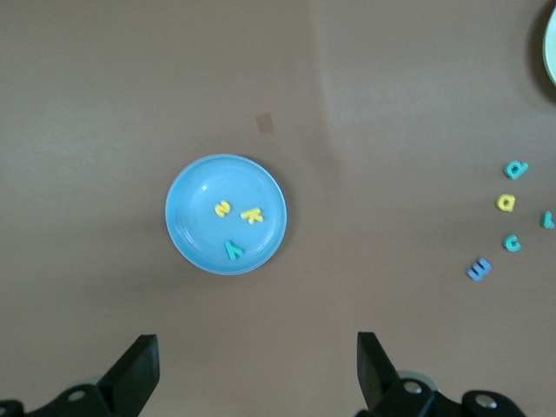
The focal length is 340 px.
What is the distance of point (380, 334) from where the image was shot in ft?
1.982

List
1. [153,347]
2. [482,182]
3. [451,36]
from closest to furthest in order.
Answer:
1. [153,347]
2. [451,36]
3. [482,182]

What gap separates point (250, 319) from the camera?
0.604 m

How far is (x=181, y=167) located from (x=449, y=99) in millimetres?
448

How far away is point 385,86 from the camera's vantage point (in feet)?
1.743

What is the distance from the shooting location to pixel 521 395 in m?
0.618

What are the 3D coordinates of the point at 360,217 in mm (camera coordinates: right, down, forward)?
(135, 9, 568)

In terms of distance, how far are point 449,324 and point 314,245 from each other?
0.283 metres

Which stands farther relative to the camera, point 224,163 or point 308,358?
point 308,358

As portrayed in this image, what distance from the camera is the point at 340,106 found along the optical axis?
0.538m

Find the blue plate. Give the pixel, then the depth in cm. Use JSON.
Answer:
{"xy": [188, 234], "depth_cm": 56.9}

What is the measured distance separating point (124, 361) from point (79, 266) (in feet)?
1.833

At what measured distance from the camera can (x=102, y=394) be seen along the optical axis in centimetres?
10.9

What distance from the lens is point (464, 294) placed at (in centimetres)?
58.7

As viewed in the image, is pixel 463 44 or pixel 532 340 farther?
pixel 532 340

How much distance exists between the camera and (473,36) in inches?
20.33

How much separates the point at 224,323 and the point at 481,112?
56.1cm

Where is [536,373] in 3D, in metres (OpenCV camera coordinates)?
(0.466, 0.295, 0.610)
